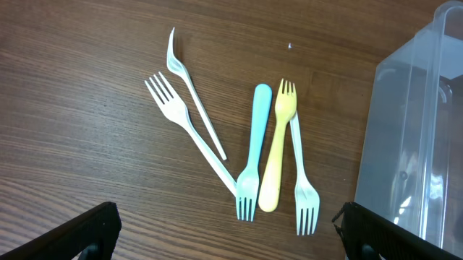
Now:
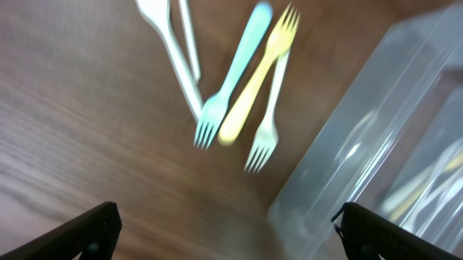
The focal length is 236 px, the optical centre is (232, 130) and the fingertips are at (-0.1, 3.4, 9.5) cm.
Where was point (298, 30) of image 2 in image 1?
[297, 93]
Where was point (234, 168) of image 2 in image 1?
[285, 237]
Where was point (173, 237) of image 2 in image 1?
out of view
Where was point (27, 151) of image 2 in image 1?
out of view
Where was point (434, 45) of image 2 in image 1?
[420, 67]
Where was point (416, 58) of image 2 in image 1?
[411, 82]
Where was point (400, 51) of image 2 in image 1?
[396, 82]
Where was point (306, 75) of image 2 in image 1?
[321, 127]
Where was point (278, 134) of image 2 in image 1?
[318, 188]
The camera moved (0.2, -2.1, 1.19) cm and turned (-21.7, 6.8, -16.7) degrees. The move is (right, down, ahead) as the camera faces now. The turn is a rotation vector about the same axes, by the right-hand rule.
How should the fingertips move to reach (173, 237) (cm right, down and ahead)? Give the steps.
Same point in image 1: out of view, so can't triangulate
Depth by eye ≈ 27.6 cm
Right of the camera = (x - centre x) × depth / focal length = (173 - 232) × 27.6 / 236 = -6.9 cm
Down from the camera = (y - centre y) × depth / focal length = (237 - 130) × 27.6 / 236 = 12.5 cm
Offset = (right, down, depth) - fingertips = (-6.9, 12.5, 27.6) - (-0.1, 3.4, 9.5) = (-6.8, 9.1, 18.1) cm
Is that point where the fingertips would close? no
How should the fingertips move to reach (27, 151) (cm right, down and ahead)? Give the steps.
Same point in image 1: out of view, so can't triangulate
Depth by eye ≈ 22.2 cm
Right of the camera ≈ -19.6 cm
Down from the camera ≈ 2.0 cm
Offset = (right, down, depth) - fingertips = (-19.6, 2.0, 22.2) - (-0.1, 3.4, 9.5) = (-19.5, -1.4, 12.7) cm
Is that point where the fingertips would close? no
